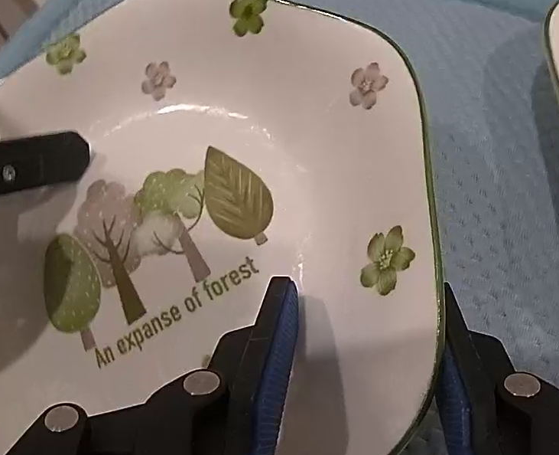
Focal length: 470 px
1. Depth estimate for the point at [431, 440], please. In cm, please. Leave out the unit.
11.6
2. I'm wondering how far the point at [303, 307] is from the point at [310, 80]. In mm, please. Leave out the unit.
69
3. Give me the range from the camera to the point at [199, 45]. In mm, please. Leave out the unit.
159
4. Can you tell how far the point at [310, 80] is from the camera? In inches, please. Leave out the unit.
5.6
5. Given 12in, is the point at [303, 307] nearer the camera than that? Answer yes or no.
yes
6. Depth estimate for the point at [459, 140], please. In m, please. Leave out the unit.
0.154
